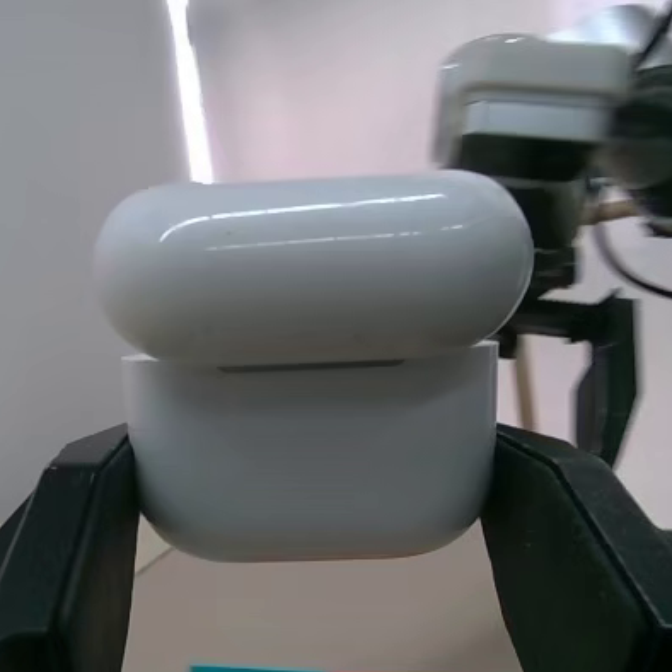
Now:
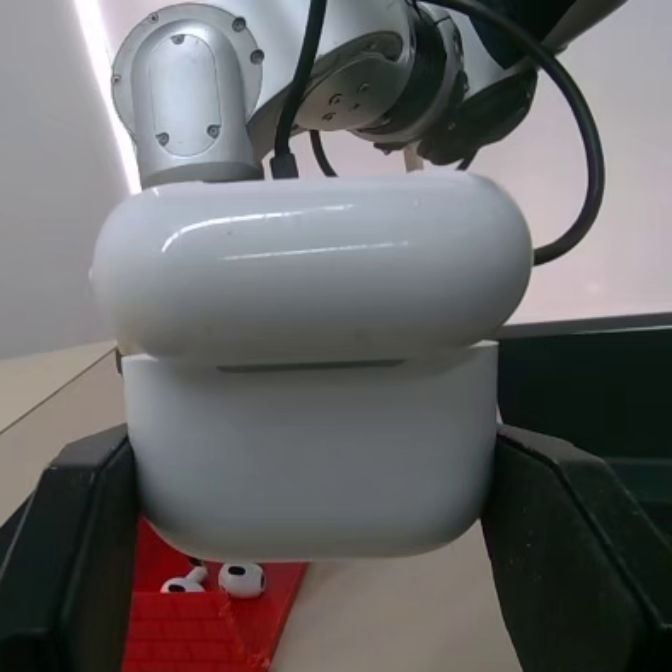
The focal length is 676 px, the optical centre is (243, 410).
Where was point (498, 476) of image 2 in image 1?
on the gripper
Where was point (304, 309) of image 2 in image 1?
moved
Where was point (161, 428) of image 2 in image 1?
moved
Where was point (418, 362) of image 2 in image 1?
on the gripper
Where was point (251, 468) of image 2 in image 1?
moved
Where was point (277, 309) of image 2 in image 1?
moved
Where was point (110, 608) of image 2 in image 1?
on the gripper
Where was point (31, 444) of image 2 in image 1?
hidden
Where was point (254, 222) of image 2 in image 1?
moved
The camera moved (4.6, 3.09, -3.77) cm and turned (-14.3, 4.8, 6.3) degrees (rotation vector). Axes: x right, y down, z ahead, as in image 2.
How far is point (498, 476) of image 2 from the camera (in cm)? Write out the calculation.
In image 1: it moves with the camera, so can't triangulate
Depth by eye: about 8.7 cm
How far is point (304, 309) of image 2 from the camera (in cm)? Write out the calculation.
In image 1: it moved, so can't triangulate
Depth by eye: about 7.1 cm
